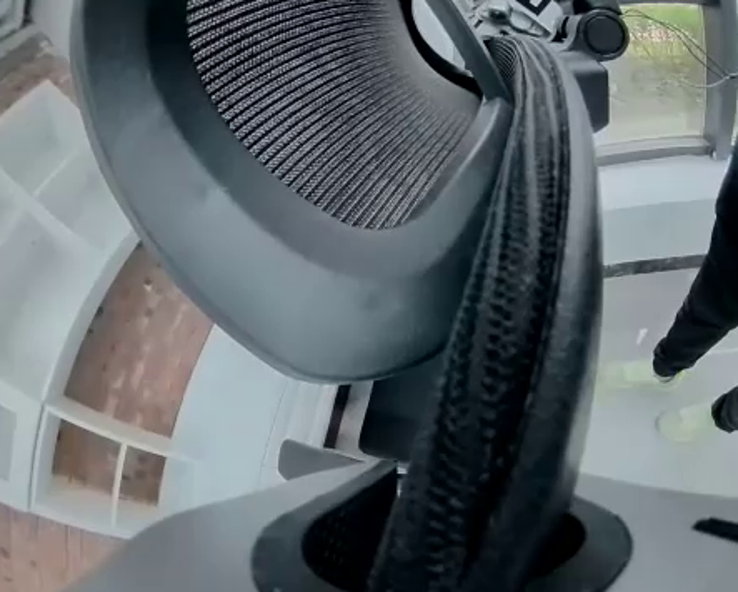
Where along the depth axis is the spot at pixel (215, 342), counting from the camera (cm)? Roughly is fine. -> 97 centimetres
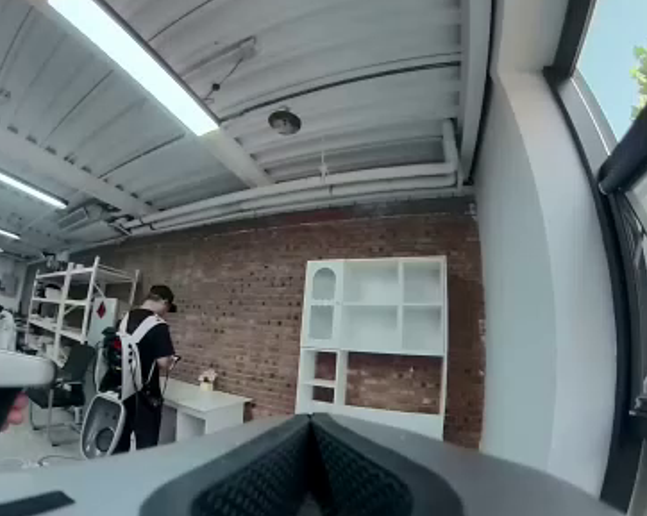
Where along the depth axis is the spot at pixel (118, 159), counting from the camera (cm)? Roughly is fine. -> 233 centimetres
